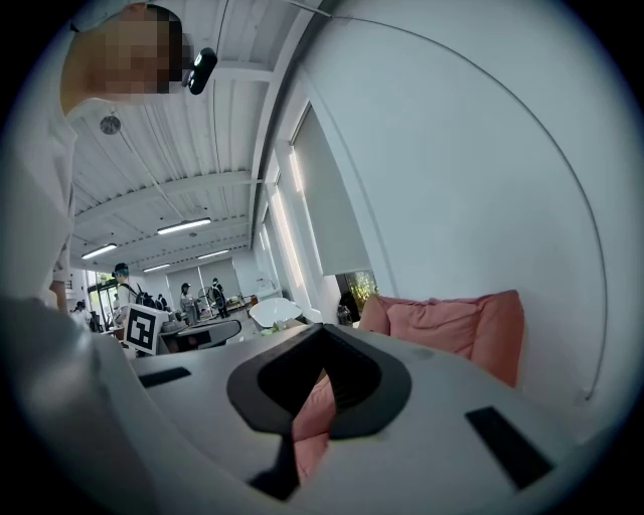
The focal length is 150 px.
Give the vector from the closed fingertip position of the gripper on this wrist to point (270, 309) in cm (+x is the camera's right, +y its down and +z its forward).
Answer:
(-90.6, 92.6, 230.3)

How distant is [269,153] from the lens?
1882mm

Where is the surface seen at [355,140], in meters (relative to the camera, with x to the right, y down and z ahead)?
(0.164, -0.572, 0.664)

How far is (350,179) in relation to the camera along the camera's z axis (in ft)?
2.473

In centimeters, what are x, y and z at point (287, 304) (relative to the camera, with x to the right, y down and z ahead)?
(-63.4, 91.2, 251.6)

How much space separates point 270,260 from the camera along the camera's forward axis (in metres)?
3.896

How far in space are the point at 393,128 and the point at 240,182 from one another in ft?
8.732

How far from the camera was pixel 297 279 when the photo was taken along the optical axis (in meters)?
2.393

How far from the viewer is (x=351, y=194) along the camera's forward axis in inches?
30.56

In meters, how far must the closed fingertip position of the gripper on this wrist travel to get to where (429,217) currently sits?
0.570

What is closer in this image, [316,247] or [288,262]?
[316,247]

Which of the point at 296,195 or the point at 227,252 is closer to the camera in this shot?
the point at 296,195

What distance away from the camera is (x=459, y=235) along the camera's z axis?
0.400m

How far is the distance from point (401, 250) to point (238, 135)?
2382mm

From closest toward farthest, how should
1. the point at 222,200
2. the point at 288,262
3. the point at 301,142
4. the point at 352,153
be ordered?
the point at 352,153, the point at 301,142, the point at 288,262, the point at 222,200

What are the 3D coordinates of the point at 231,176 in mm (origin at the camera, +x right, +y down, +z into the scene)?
(-1617, -1331, 2269)

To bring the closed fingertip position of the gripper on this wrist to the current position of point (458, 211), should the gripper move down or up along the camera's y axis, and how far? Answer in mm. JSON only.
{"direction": "up", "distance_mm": 183}

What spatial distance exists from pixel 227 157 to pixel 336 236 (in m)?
2.191

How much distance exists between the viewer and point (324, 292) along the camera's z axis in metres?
1.527

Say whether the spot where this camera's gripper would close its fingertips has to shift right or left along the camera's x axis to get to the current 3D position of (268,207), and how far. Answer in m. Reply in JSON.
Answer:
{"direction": "left", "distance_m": 1.244}

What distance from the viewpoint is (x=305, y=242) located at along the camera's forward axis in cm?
152.4

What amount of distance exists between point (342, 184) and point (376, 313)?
3.007ft

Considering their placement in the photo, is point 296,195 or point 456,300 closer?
point 456,300

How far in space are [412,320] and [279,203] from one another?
2.506 m

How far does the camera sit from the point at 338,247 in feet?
4.301

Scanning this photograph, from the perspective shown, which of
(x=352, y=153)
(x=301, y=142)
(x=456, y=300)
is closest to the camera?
(x=456, y=300)

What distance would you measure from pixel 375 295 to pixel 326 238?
0.813 m
